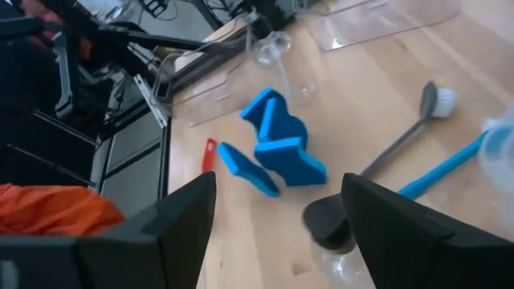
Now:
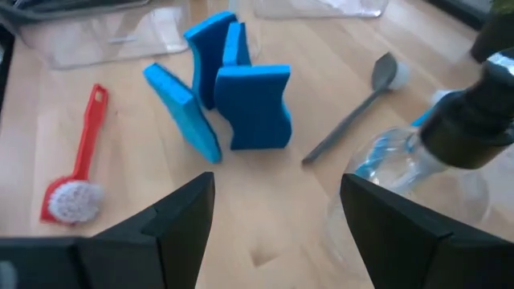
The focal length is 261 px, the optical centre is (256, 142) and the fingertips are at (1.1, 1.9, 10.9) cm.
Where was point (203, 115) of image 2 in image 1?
[259, 168]
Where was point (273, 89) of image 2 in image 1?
[291, 154]
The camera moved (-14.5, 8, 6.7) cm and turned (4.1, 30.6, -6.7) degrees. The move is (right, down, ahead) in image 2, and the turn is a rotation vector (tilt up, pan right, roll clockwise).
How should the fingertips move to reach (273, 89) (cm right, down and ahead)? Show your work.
In image 1: (291, 154)
Lens distortion: small
Without the rotation = (291, 154) rotated by (-4.1, -30.6, 6.7) degrees = (142, 170)
Parallax in x = 142 − 273 = -131 px
Pixels from centre = 142 − 256 = -114 px
Depth = (focal length × move right − pixels from centre × move ahead) ÷ parallax = (261 × (-14.5) − (-114) × 6.7) ÷ (-131) = (-3784.5 − (-763.8)) ÷ (-131) = -3020.7 ÷ (-131) = 23.1 cm
Right of the camera = (x − centre x) × depth ÷ focal length = (273 − 256) × 23.1 ÷ 261 = 1.5 cm
Down from the camera = (y − centre y) × depth ÷ focal length = (89 − 142) × 23.1 ÷ 261 = -4.7 cm
From the fingertips = (right, down, depth) − fingertips = (1.5, -4.7, 23.1) − (1.1, 1.9, 10.9) = (0.4, -6.6, 12.2) cm
Between the fingers? no
